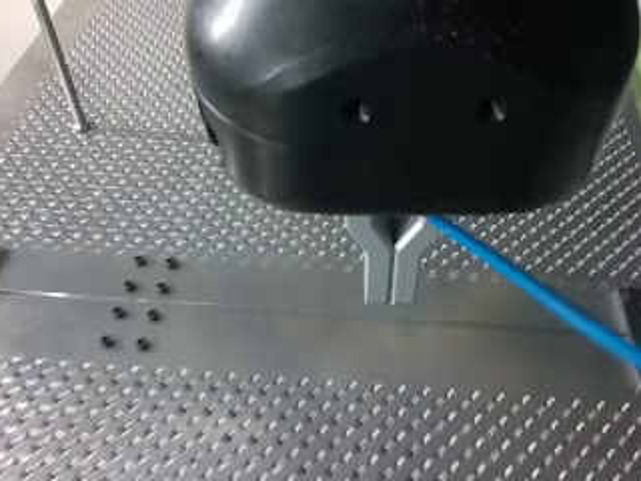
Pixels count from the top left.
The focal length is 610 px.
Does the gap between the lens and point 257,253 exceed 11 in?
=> yep
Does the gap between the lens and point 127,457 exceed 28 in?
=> nope
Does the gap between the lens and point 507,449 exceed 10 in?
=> yep
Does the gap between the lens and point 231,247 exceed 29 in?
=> nope
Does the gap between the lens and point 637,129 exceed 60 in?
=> nope
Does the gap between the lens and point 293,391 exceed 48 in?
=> nope
